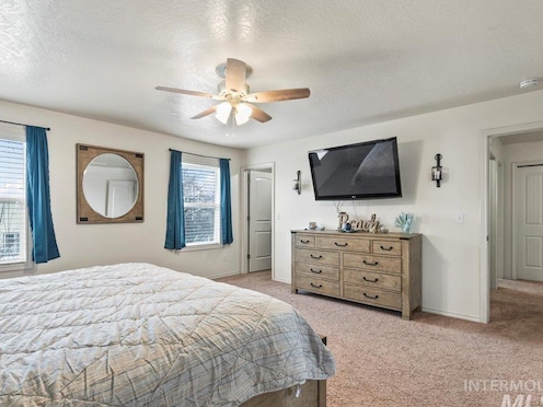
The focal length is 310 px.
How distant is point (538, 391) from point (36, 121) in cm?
499

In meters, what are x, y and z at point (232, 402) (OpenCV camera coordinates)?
(-0.15, 0.77, 1.15)

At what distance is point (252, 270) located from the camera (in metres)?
5.83

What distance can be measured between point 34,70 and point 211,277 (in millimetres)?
3693

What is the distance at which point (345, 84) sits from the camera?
9.48ft

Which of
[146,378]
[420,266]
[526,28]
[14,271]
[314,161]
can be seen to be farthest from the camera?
[314,161]

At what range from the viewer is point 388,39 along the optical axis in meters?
2.18

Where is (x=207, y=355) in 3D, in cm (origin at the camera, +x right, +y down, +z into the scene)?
(-25, 58, 114)

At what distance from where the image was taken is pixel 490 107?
342 cm

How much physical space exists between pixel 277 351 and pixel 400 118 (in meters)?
3.50

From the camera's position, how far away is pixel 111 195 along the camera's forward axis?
388 centimetres

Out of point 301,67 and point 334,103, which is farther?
point 334,103

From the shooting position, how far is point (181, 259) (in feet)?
15.3

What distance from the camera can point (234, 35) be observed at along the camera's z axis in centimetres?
202

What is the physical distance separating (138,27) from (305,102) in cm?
184

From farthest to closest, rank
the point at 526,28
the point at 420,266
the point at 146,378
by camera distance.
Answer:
1. the point at 420,266
2. the point at 526,28
3. the point at 146,378

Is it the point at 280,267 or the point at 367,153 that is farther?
the point at 280,267

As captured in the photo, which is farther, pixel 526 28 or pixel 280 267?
pixel 280 267

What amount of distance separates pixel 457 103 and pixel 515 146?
3051mm

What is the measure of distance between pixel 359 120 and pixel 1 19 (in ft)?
11.7

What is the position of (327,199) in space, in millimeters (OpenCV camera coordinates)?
(794, -48, 4489)

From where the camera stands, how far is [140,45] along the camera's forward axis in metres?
2.10

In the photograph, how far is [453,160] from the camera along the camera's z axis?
144 inches
